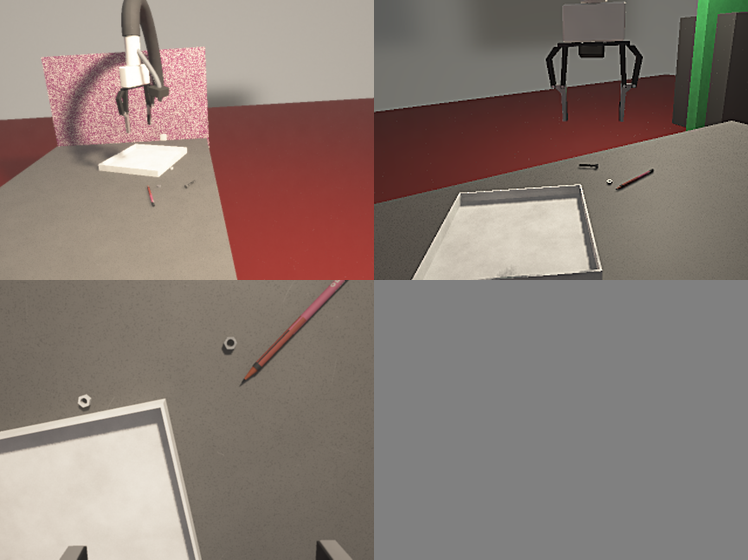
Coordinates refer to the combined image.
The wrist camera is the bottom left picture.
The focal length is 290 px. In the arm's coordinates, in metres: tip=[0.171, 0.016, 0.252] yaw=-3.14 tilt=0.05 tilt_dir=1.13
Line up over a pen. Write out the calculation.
Pen: at (303, 318)
Spot straight below the gripper: (195, 431)
Gap right in the picture ≈ 0.089 m
Gap up in the picture ≈ 0.096 m
Picture right, in the arm's axes = (cos(yaw), sin(yaw)) = (cos(-3.14), sin(-3.14)) = (-1.000, -0.002)
Picture up, in the arm's axes = (-sin(yaw), cos(yaw)) = (0.002, -1.000)
Move = gap right × picture right + gap up × picture up = 0.089 × (-1.000, -0.002) + 0.096 × (0.002, -1.000) = (-0.089, -0.096) m
Target = tip + move = (0.171, 0.016) + (-0.089, -0.096) = (0.082, -0.080) m
Length of the move = √((-0.089)² + (-0.096)²) = 0.131 m
Lined up to begin with (within 0.02 m)? 0.131 ≥ 0.02, so no
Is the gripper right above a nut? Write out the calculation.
Nut: at (234, 344)
Spot straight below the gripper: (195, 431)
Gap right in the picture ≈ 0.033 m
Gap up in the picture ≈ 0.077 m
Picture right, in the arm's axes = (cos(yaw), sin(yaw)) = (cos(-3.14), sin(-3.14)) = (-1.000, -0.002)
Picture up, in the arm's axes = (-sin(yaw), cos(yaw)) = (0.002, -1.000)
Move = gap right × picture right + gap up × picture up = 0.033 × (-1.000, -0.002) + 0.077 × (0.002, -1.000) = (-0.033, -0.077) m
Target = tip + move = (0.171, 0.016) + (-0.033, -0.077) = (0.138, -0.061) m
Length of the move = √((-0.033)² + (-0.077)²) = 0.084 m
Lined up (within 0.02 m)? 0.084 ≥ 0.02, so no
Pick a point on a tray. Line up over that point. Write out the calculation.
Tray: at (87, 488)
Spot straight below the gripper: (195, 431)
Gap right in the picture ≈ -0.103 m
Gap up in the picture ≈ -0.054 m
Picture right, in the arm's axes = (cos(yaw), sin(yaw)) = (cos(-3.14), sin(-3.14)) = (-1.000, -0.002)
Picture up, in the arm's axes = (-sin(yaw), cos(yaw)) = (0.002, -1.000)
Move = gap right × picture right + gap up × picture up = -0.103 × (-1.000, -0.002) + (-0.054) × (0.002, -1.000) = (0.103, 0.054) m
Target = tip + move = (0.171, 0.016) + (0.103, 0.054) = (0.274, 0.070) m
Length of the move = √(0.103² + 0.054²) = 0.116 m
Lined up to begin with (within 0.02 m)? 0.116 ≥ 0.02, so no
